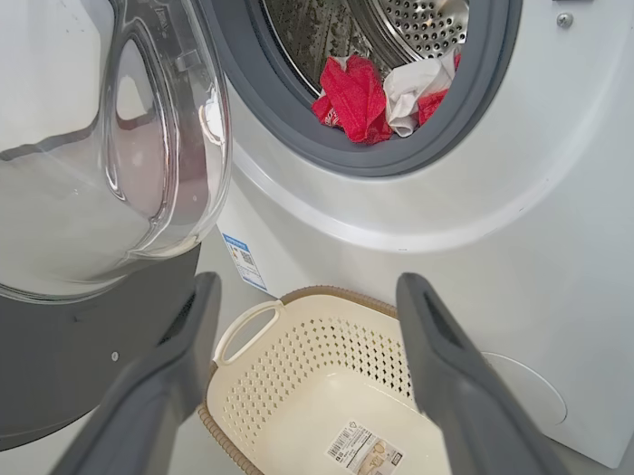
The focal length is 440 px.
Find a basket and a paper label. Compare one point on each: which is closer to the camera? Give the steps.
Basket: at (308, 412), depth ≈ 60.9 cm
Paper label: at (360, 451), depth ≈ 54.6 cm
Comparison: 54.6 < 60.9
Closer to the camera: paper label
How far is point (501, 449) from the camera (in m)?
0.063
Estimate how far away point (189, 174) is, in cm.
35.2
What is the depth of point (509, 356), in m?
0.442
